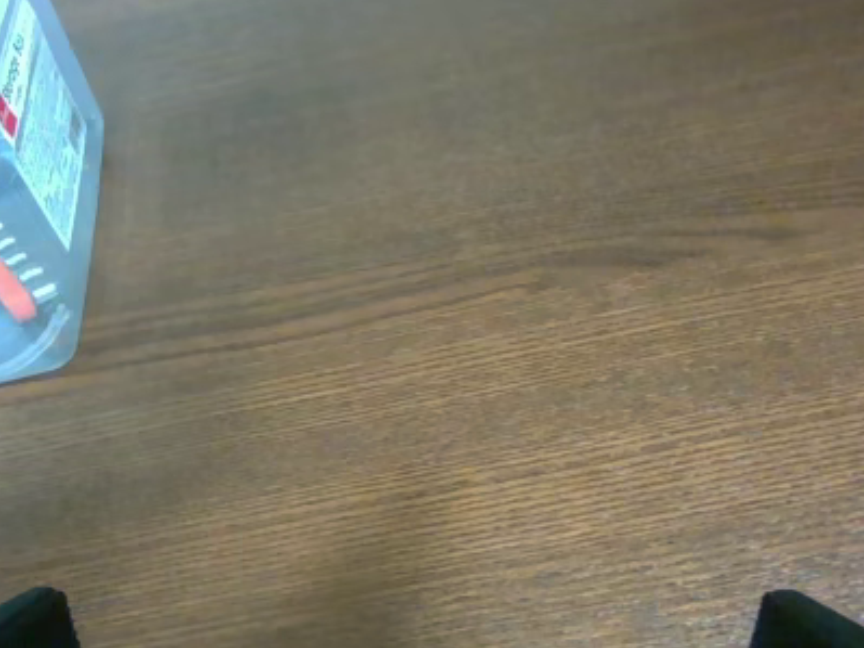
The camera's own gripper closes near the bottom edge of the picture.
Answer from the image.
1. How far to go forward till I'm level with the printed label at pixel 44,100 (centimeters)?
Looks like 21.8 centimetres.
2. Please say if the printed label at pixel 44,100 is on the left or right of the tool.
I'd say left.
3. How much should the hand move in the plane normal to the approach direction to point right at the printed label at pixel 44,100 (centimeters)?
You'd move 14.4 centimetres to the left and 5.3 centimetres up.
